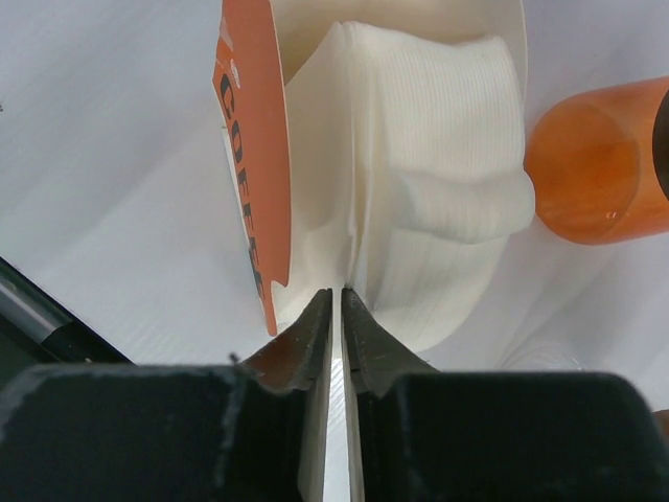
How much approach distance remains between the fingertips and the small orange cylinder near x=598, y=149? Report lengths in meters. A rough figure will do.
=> 0.08
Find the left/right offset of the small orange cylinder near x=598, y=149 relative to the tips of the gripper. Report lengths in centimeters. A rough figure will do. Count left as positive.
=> -13
